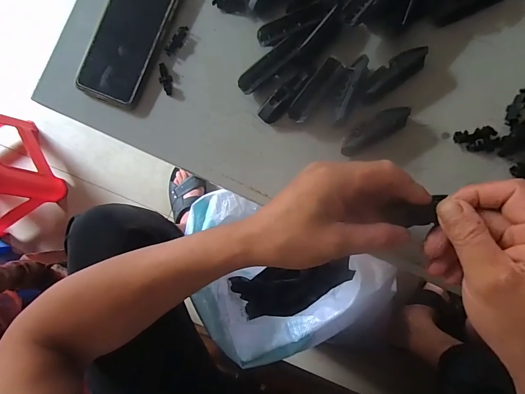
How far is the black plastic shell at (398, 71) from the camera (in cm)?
31.8
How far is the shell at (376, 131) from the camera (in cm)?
31.5
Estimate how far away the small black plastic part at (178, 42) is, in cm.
36.0
